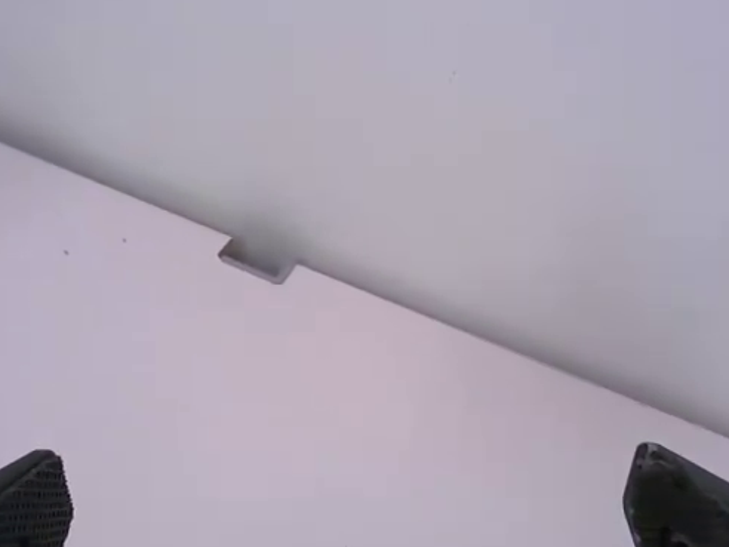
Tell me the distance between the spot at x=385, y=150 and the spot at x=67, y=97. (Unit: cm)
31.4 cm
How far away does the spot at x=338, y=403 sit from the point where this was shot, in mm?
431 mm
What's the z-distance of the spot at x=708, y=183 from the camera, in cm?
37.9 cm
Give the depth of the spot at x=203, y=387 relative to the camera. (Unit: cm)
41.9 cm
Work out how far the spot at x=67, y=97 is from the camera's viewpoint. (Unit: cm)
52.9 cm
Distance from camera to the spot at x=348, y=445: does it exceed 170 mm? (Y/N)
Y
